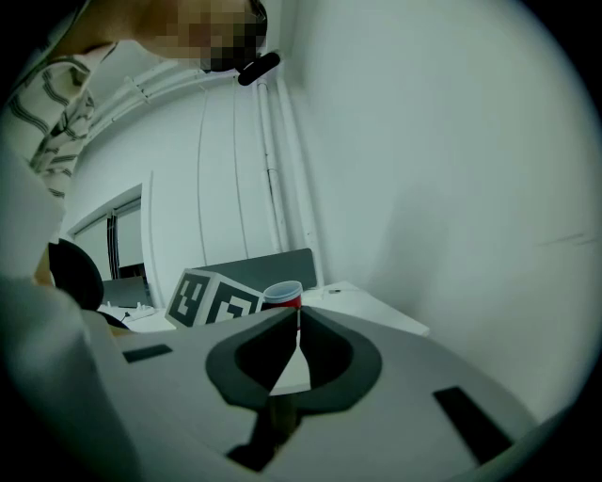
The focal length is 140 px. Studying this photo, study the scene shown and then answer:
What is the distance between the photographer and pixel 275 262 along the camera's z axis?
0.79 metres

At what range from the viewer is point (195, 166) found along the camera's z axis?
2.806 feet

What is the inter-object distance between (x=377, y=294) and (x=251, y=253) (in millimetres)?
777

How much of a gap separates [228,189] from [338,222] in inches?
31.28

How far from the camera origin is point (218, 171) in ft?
2.89

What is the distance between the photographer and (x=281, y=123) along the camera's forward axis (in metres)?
0.94

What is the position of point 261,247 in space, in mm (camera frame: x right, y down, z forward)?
(-244, 47, 915)

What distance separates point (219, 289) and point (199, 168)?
1.15 m

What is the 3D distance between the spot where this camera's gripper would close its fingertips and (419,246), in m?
0.50

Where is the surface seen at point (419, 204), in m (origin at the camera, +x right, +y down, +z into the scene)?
(0.383, -0.113, 0.370)

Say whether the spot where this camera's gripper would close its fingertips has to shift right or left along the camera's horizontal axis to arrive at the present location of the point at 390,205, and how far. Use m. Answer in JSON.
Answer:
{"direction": "right", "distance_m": 0.364}

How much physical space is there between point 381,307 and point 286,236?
62.7cm

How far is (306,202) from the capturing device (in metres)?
0.87

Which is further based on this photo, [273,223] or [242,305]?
[273,223]

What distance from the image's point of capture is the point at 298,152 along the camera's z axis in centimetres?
88.3

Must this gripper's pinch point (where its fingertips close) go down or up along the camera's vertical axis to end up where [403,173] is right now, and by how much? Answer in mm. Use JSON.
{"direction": "up", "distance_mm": 282}

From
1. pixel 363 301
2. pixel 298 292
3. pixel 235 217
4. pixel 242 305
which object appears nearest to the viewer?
pixel 242 305

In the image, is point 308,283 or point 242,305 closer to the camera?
point 242,305

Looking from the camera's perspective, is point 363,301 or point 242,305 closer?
point 242,305

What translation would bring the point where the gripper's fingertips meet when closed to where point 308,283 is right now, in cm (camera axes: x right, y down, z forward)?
(5.9, 20.4, 70.8)

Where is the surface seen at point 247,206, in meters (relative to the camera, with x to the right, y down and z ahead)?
(-0.342, -0.223, 0.906)

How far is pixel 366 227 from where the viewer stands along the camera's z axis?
26.39 inches

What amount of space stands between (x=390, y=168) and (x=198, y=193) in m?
1.13

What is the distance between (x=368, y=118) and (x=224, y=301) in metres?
0.78

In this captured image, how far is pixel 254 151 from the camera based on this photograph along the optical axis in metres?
0.91

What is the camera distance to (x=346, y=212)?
832 mm

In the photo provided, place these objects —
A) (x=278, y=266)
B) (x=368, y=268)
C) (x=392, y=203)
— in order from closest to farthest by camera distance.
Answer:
(x=392, y=203), (x=368, y=268), (x=278, y=266)
